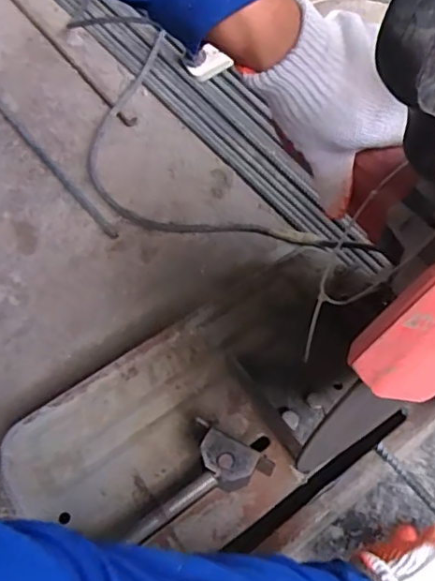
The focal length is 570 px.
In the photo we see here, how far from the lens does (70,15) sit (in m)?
1.007

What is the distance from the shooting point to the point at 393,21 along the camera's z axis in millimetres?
207

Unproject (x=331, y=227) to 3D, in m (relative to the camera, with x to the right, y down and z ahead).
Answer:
(0.157, -0.087, 0.776)

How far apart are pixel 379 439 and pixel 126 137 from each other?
1.886 feet

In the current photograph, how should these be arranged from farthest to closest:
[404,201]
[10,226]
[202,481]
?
1. [10,226]
2. [202,481]
3. [404,201]

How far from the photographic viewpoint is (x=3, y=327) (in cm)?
71.7

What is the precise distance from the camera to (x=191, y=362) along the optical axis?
626 mm

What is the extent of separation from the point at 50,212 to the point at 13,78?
279 millimetres

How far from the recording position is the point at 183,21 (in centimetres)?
33.0

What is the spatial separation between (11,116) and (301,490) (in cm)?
68.0

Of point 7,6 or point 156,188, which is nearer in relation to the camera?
point 156,188

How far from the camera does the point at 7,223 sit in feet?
2.599

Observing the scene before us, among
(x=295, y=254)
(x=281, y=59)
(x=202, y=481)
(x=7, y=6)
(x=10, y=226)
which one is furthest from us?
(x=7, y=6)

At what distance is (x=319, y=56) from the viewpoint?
337 mm

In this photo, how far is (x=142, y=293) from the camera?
0.735 m

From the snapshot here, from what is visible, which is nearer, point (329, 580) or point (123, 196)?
point (329, 580)

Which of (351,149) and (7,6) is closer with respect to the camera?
(351,149)

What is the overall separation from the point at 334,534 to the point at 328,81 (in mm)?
468

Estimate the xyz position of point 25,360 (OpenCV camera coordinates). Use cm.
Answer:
(-22.6, 8.2, 69.5)

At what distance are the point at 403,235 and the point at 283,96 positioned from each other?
12.5 cm

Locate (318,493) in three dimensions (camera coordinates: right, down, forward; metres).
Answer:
(0.099, 0.197, 0.558)

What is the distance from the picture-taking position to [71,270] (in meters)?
0.758

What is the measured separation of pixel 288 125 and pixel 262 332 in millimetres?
312
